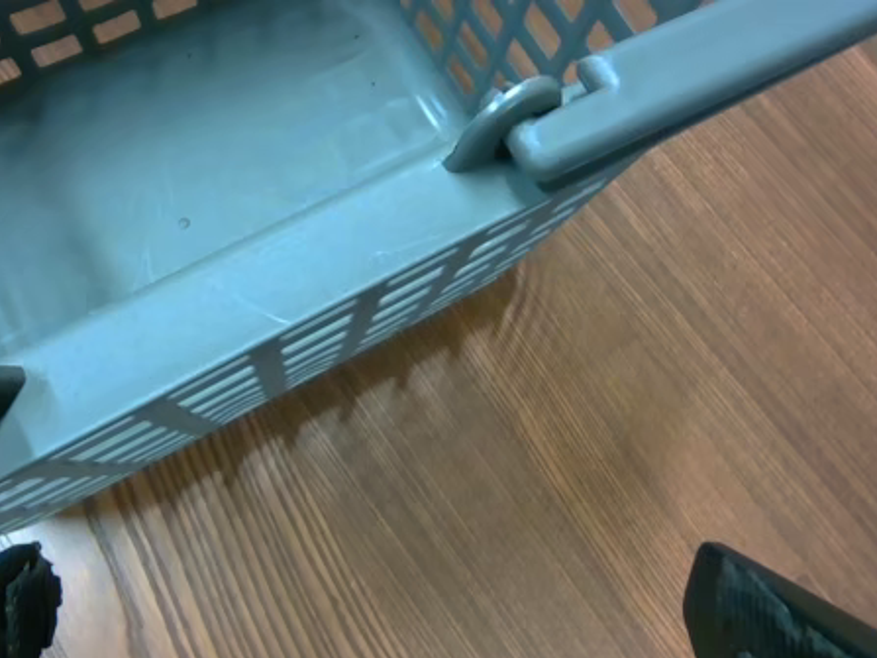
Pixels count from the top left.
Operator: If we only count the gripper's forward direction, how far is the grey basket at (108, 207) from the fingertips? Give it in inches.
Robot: about 11.5 in
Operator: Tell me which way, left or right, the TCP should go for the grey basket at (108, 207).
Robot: left
